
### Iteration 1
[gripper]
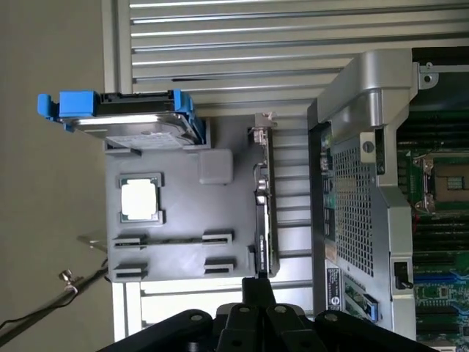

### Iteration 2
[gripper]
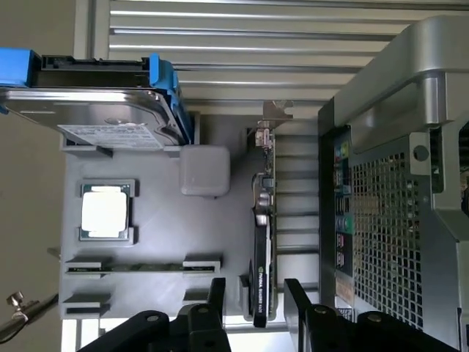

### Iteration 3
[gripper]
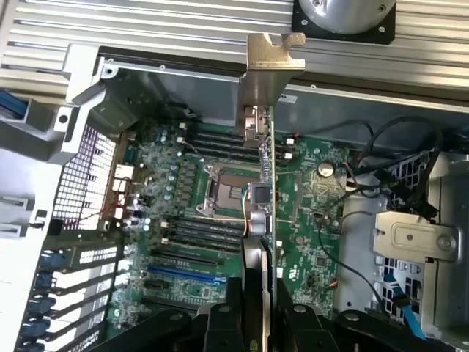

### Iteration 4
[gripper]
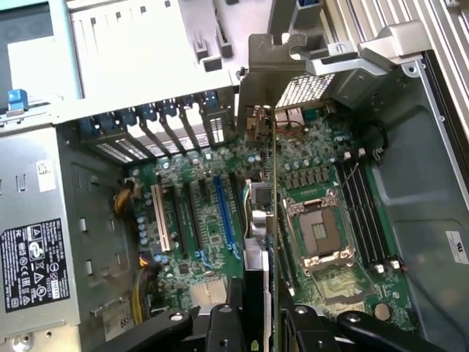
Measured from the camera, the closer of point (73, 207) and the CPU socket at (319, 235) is point (73, 207).
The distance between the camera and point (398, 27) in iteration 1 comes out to 38.7 centimetres.
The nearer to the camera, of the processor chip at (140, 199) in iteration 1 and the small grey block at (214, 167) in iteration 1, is the small grey block.
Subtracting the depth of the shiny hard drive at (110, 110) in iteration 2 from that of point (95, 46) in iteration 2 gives 14.2 centimetres.
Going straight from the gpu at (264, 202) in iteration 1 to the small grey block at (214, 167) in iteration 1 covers 8.3 centimetres.
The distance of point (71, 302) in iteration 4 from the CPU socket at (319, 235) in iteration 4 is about 28.4 centimetres.
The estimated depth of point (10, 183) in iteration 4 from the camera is 23.8 centimetres.
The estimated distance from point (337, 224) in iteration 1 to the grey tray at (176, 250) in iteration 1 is 19.8 centimetres.
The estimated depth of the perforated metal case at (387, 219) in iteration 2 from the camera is 20.3 centimetres.
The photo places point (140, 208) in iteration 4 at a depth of 38.3 centimetres.
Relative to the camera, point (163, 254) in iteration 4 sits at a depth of 37.0 centimetres.
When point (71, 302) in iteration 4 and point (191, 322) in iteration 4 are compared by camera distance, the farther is point (71, 302) in iteration 4.
